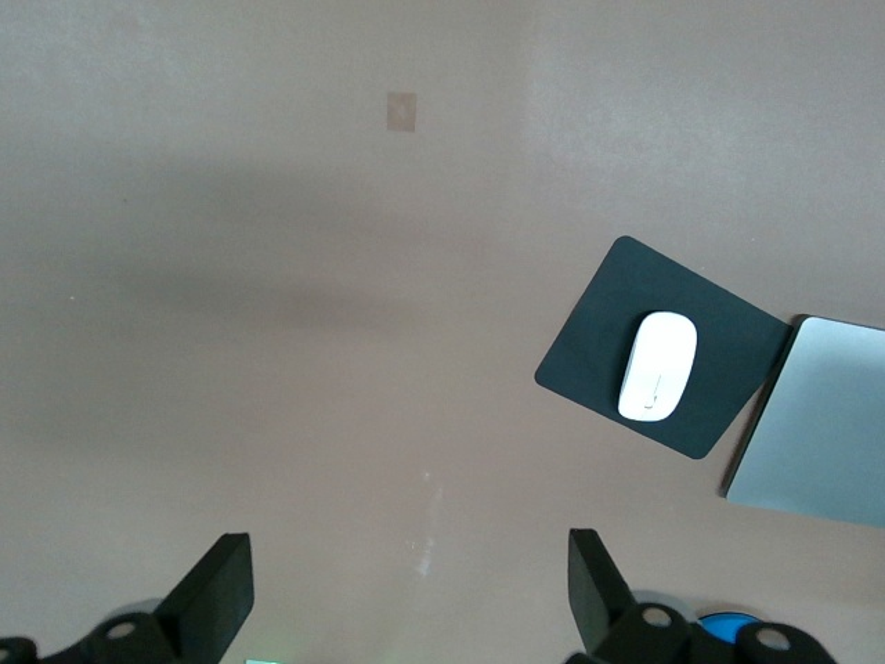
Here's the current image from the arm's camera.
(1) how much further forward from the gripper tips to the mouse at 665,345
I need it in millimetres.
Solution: 332 millimetres.
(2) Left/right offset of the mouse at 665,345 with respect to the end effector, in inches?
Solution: Right 8.3 inches.
